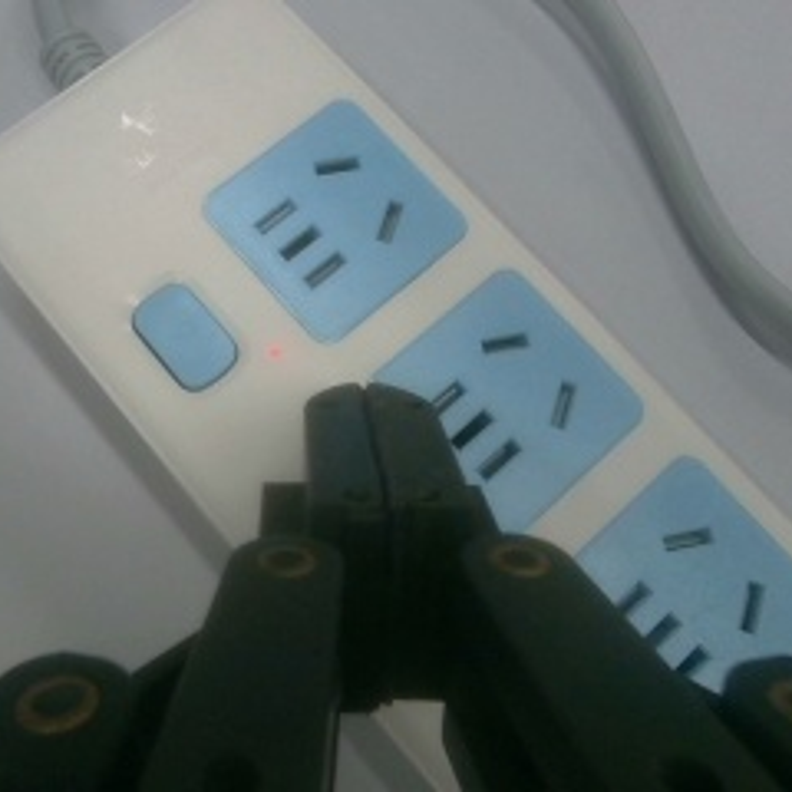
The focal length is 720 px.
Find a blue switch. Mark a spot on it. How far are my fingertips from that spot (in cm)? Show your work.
Where the fingertips would meet: pixel (355, 451), depth ~ 11.2 cm
Blue switch: pixel (186, 334), depth ~ 11.7 cm
Ahead = object depth - fingertip depth = 11.7 - 11.2 = 0.5 cm
Right of the fingertips ~ -2.7 cm
Down from the fingertips ~ -1.9 cm
Total distance = sqrt(ahead**2 + right**2 + down**2) = sqrt(0.5**2 + (-2.7)**2 + (-1.9)**2) = 3.3 cm
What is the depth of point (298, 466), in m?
0.113
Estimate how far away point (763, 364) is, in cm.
15.0
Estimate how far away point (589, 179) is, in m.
0.158
